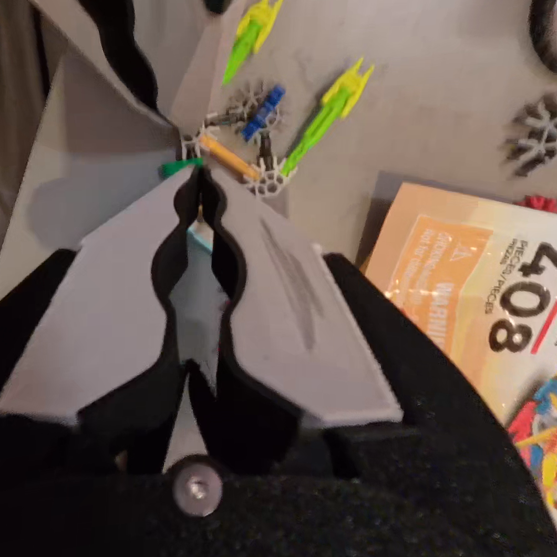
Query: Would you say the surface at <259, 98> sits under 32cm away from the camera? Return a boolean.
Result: True
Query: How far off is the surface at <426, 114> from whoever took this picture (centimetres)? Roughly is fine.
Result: Looks like 16cm.
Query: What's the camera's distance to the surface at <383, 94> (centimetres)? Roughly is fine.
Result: It's roughly 16cm from the lens.
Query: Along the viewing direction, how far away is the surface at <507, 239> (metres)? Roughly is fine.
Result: It's 0.18m away.
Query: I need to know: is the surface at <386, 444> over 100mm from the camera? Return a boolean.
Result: False
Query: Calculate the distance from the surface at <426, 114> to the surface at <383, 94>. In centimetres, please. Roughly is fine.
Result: I'd say 2cm.
